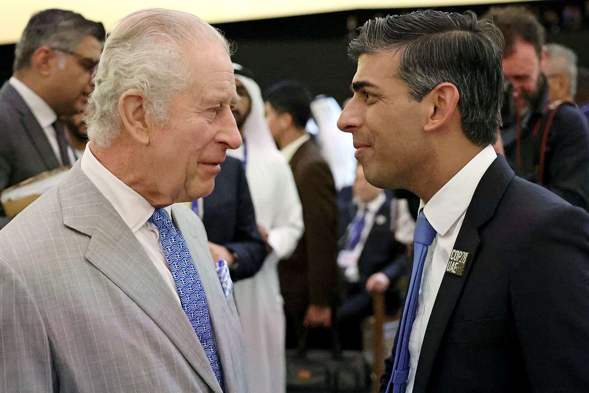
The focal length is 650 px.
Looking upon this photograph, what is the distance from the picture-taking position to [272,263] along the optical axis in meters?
3.68

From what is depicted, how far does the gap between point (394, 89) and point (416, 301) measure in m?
0.57

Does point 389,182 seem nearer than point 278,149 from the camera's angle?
Yes

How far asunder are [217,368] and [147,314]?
271 millimetres

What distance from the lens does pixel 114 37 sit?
1505mm

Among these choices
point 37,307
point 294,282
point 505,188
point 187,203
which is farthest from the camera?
point 294,282

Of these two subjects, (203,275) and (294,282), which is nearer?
(203,275)

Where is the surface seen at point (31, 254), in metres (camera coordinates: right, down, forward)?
(-0.54, 0.12, 1.33)

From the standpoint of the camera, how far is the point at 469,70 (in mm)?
1700

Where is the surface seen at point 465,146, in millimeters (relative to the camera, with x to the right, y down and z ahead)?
(453, -131, 1710)

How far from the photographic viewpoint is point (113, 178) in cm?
151

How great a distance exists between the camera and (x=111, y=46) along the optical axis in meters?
1.50

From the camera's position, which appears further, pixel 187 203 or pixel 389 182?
pixel 187 203

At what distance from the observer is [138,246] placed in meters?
1.47

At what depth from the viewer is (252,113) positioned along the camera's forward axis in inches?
141

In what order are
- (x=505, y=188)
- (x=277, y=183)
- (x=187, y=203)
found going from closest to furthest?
(x=505, y=188) < (x=187, y=203) < (x=277, y=183)

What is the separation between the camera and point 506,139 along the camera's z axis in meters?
2.94

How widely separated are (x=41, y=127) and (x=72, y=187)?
3.89ft

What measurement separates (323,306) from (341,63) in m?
1.72

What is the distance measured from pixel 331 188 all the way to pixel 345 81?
34.5 inches

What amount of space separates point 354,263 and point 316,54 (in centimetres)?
161

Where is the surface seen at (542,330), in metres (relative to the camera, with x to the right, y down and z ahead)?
(0.53, 0.29, 1.38)

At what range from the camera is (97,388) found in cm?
132
